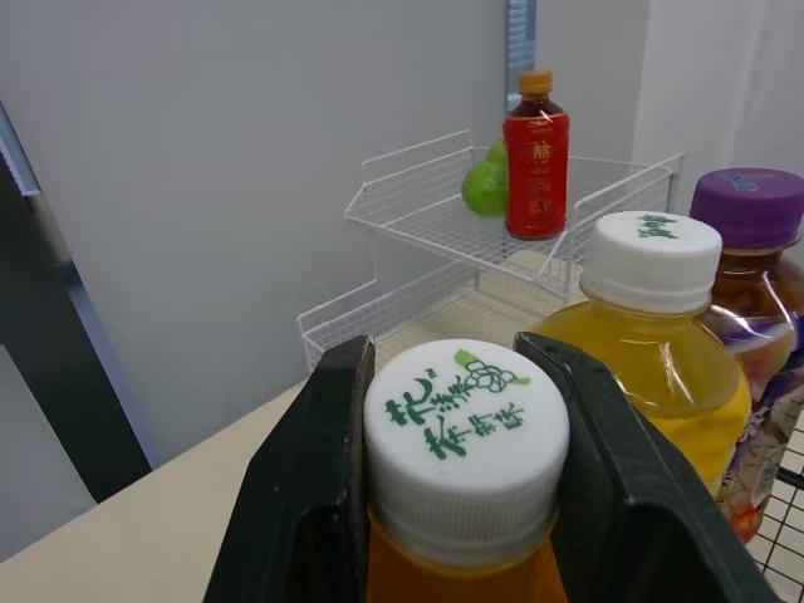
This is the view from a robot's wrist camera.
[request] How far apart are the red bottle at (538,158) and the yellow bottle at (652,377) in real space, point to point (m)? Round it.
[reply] 0.30
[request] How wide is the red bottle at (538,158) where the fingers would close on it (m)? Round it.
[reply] 0.05
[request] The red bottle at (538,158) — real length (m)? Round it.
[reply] 0.13
